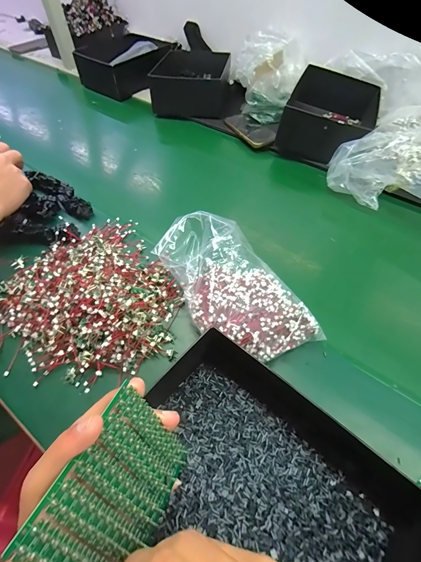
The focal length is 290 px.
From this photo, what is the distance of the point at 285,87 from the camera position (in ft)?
2.535

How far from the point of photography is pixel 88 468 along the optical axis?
0.155 m

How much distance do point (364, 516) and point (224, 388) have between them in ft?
0.527

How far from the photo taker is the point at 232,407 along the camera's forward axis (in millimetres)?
301

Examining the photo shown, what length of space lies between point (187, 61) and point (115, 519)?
1.091m

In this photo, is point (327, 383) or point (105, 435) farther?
point (327, 383)

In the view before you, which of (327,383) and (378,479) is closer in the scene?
(378,479)

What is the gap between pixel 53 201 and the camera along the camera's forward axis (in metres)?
0.535

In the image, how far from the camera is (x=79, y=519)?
0.148 meters

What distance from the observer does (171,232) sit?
399 mm

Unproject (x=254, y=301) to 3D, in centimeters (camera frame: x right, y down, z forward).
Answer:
(5.5, 2.6, 36.5)

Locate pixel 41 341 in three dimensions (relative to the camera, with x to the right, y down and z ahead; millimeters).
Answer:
(-227, 81, 393)

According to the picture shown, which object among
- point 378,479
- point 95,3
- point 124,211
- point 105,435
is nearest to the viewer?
point 105,435

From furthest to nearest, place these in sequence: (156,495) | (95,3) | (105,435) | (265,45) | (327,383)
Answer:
(95,3) → (265,45) → (327,383) → (156,495) → (105,435)

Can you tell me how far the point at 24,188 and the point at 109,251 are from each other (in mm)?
167

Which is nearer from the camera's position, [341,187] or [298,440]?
[298,440]

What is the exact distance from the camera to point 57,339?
38.4 centimetres

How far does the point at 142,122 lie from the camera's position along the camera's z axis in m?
0.849

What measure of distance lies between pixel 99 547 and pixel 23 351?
301mm

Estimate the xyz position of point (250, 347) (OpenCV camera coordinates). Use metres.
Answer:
(0.049, 0.082, 0.358)

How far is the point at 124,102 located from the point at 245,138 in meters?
0.390

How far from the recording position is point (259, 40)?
0.786 metres

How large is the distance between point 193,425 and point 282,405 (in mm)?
94
